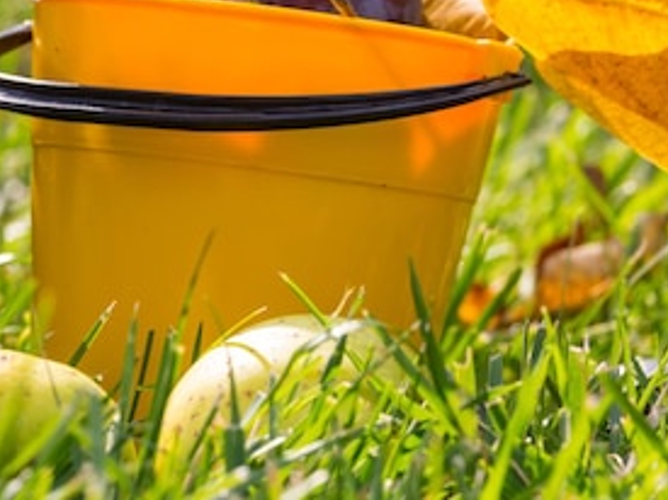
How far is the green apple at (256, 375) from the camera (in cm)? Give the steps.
Endpoints: (157, 440), (385, 338)
Real span ≈ 4.9 cm
Span in the image = √((385 − 157)² + (440 − 338)²) = 250 px
Focal length ≈ 6490 px
Distance from the camera = focal length × real span / span in the image = 6490 × 4.9 / 250 = 127.2 cm
